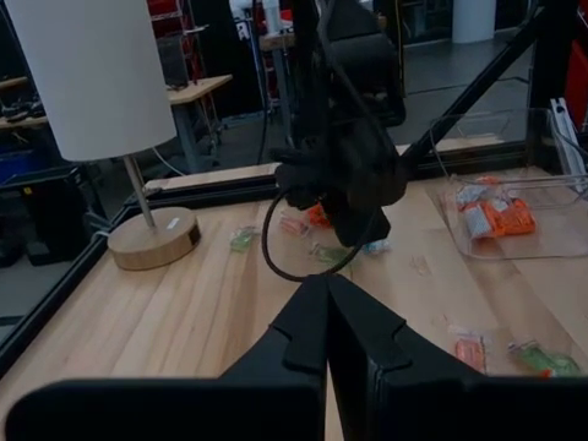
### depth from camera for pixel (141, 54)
Pixel (141, 54) sits about 0.480m away.

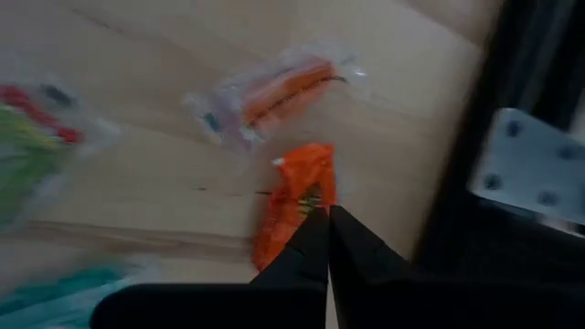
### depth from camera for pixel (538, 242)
Pixel (538, 242) sits about 0.132m away.

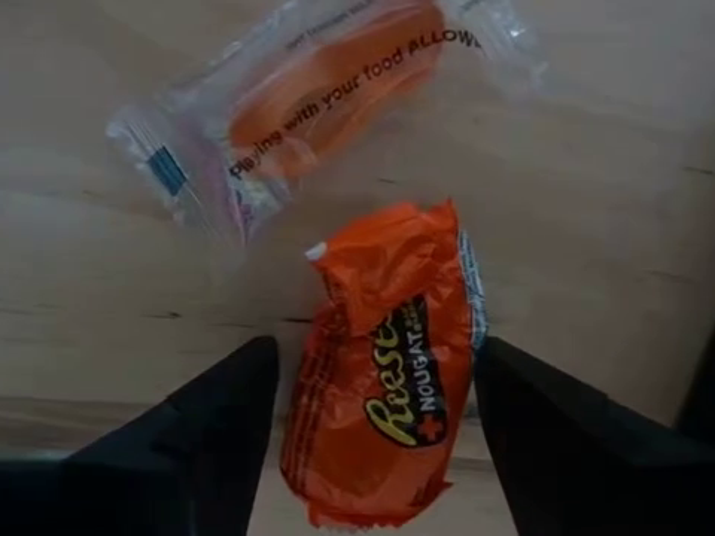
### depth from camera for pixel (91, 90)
Pixel (91, 90) sits about 0.082m away.

